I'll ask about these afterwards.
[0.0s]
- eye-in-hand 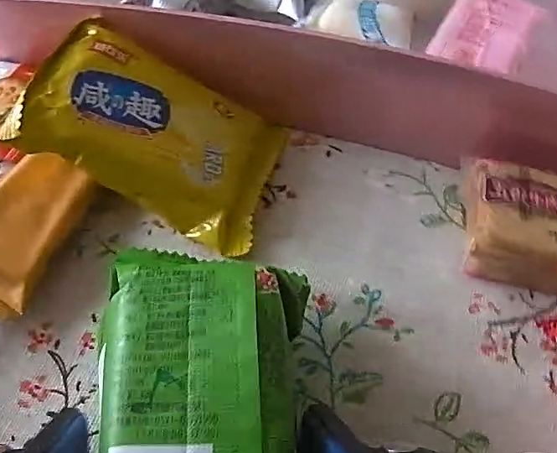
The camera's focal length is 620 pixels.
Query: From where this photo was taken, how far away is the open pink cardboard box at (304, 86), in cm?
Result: 21.4 centimeters.
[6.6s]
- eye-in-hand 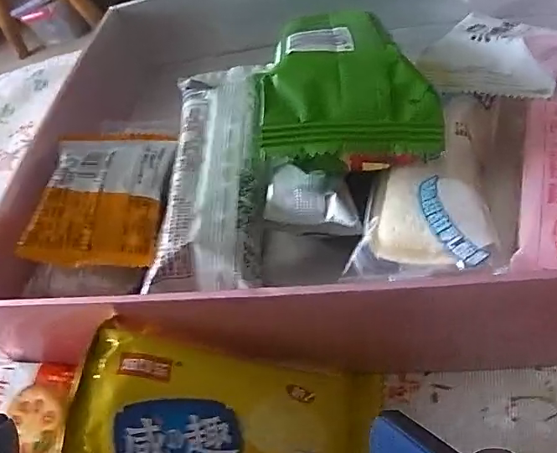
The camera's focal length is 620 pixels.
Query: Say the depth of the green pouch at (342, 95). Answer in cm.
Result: 18.8 centimeters.
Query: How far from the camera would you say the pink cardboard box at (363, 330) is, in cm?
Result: 16.6 centimeters.
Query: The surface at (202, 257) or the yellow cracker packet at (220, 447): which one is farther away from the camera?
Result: The surface at (202, 257).
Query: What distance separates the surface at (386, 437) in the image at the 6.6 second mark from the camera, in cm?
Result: 11.9 centimeters.
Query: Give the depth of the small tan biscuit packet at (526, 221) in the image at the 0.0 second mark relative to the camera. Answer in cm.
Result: 18.2 centimeters.
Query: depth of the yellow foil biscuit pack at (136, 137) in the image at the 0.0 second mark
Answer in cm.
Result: 19.1 centimeters.
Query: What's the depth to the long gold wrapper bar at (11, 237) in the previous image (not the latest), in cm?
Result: 18.8 centimeters.
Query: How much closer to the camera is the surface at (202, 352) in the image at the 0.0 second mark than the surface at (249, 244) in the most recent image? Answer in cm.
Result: 8.5 centimeters.
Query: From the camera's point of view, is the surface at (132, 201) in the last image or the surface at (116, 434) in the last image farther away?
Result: The surface at (132, 201) in the last image.
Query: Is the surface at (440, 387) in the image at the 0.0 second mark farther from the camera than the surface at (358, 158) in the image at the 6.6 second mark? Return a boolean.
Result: False
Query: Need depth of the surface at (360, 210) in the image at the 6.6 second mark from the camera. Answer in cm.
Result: 20.8 centimeters.
